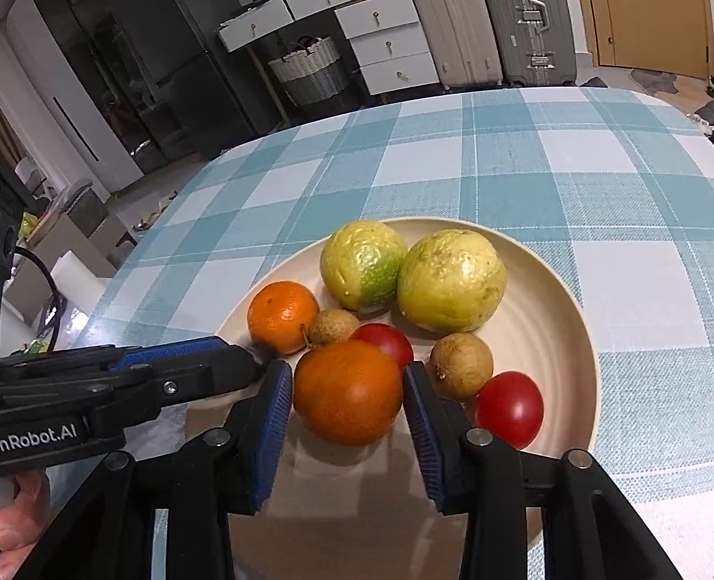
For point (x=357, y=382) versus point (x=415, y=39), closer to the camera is point (x=357, y=382).
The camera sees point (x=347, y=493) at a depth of 13 cm.
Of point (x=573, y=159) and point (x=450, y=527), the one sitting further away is point (x=573, y=159).
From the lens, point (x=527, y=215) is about 21 cm away.
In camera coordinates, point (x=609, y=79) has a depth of 116 cm.
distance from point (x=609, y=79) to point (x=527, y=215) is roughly 182 cm
